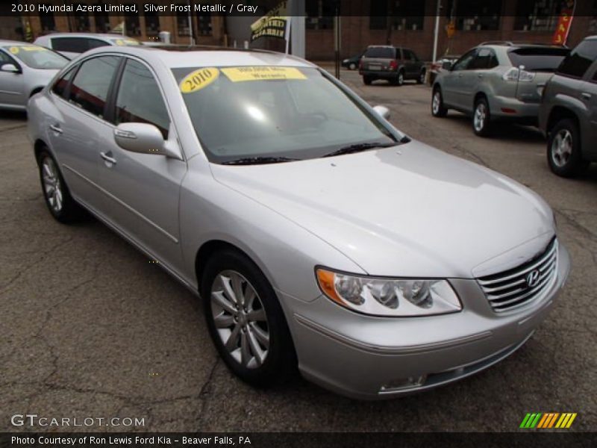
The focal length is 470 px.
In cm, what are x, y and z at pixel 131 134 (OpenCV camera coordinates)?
(-92, -49, 258)

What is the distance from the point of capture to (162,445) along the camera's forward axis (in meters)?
2.06

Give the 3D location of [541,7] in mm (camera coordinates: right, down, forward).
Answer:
(22356, -19952, 43125)

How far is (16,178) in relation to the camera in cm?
596

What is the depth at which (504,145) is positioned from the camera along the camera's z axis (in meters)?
8.31

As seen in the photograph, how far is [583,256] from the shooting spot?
385 cm

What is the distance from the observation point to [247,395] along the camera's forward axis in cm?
234

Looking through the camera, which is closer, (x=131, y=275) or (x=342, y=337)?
(x=342, y=337)

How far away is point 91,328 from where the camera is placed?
2855 mm

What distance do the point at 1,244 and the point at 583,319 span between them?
177 inches

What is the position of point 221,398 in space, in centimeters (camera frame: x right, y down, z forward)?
(-38, 86, 232)

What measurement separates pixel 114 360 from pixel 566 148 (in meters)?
5.96

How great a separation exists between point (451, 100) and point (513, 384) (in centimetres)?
914

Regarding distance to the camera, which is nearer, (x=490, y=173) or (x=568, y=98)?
(x=490, y=173)

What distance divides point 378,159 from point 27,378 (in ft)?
7.41

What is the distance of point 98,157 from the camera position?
131 inches

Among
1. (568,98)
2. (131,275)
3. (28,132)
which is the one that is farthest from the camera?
(568,98)

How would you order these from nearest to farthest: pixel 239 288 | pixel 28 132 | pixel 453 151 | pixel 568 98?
1. pixel 239 288
2. pixel 28 132
3. pixel 568 98
4. pixel 453 151

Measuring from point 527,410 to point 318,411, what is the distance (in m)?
1.01

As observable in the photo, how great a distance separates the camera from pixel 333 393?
2.34 m

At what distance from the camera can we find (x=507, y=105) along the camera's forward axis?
27.1 feet

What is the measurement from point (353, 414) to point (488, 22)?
165ft

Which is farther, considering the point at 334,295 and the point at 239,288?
the point at 239,288
